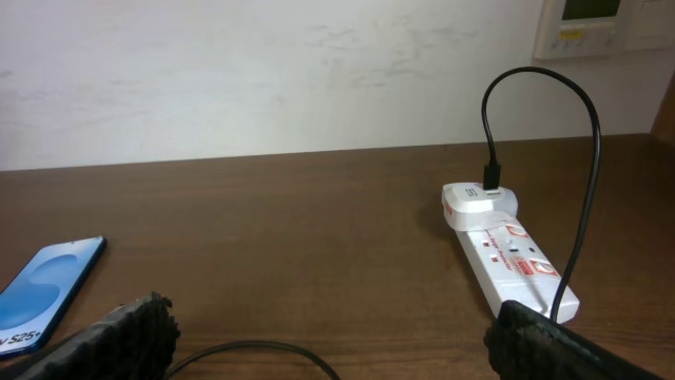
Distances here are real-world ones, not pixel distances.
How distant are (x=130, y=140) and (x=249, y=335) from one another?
490mm

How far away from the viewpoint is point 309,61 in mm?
557

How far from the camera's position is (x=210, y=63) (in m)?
0.556

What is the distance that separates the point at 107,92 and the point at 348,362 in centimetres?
58.6

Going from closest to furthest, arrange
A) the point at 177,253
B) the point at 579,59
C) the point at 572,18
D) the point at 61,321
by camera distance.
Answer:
1. the point at 61,321
2. the point at 177,253
3. the point at 572,18
4. the point at 579,59

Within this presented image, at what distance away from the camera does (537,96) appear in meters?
0.589

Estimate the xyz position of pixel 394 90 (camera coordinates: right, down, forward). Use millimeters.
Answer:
(103, -168, 581)

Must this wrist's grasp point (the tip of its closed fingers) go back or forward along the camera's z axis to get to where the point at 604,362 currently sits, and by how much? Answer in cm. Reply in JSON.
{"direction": "back", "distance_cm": 3.6}

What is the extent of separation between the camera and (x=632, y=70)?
56.5cm

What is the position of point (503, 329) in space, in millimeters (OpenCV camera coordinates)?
(45, 37, 89)

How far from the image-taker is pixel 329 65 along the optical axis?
0.561 metres

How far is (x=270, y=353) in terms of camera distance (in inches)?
10.97

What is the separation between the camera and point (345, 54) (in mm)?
552

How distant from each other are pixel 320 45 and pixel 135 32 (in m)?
0.289

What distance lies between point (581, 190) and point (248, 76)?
526mm

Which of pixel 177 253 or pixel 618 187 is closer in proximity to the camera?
pixel 177 253

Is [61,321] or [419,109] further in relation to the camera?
[419,109]

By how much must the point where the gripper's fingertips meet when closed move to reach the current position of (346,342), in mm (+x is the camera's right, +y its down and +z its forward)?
(10, 93, 188)

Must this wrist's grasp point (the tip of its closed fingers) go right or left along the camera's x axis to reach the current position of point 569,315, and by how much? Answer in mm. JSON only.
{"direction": "right", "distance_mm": 189}

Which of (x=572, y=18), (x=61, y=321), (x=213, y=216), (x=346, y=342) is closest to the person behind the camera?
(x=346, y=342)

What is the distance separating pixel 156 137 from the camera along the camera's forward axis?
618 millimetres

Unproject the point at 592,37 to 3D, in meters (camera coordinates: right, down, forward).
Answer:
(0.404, -0.237, 0.530)

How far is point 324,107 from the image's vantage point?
0.595 metres

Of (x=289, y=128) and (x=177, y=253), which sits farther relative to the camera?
(x=289, y=128)

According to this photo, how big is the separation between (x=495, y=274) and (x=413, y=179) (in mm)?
233

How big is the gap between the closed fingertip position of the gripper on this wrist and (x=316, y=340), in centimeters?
21.2

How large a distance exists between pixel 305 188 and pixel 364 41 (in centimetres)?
25.2
